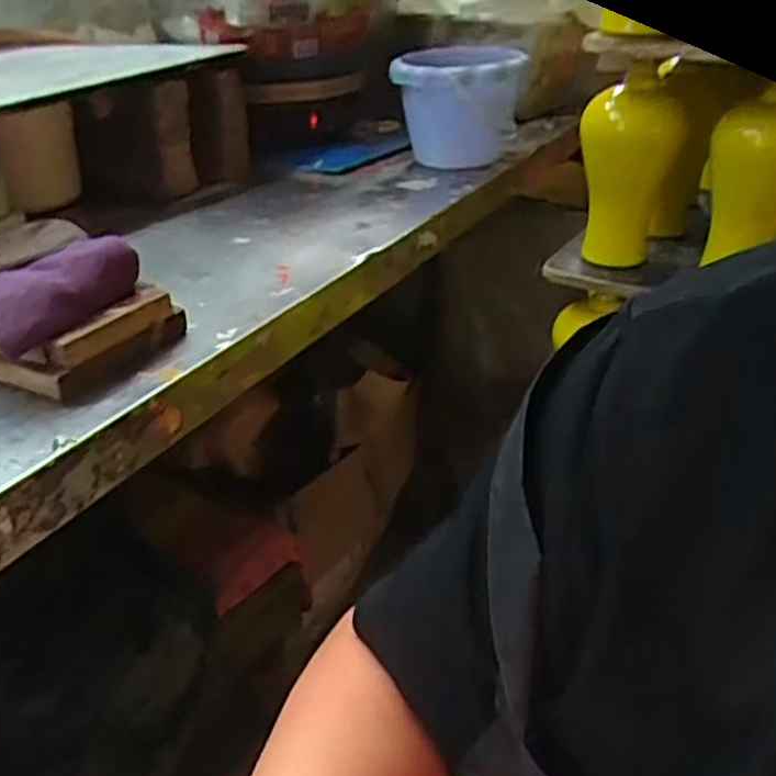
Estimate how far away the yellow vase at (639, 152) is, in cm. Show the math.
Opposite edges: (634, 66), (634, 267)
Physical span ≈ 21.1 cm
Apparent span = 267 - 66 = 201 px
Focal length ≈ 780 px
Depth = focal length · physical span / apparent span = 780 · 21.1 / 201 = 81.9 cm
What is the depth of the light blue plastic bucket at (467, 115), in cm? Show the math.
Opposite edges: (389, 74), (523, 74)
Physical span ≈ 17.4 cm
Apparent span = 523 - 389 = 134 px
Depth = focal length · physical span / apparent span = 780 · 17.4 / 134 = 101.3 cm
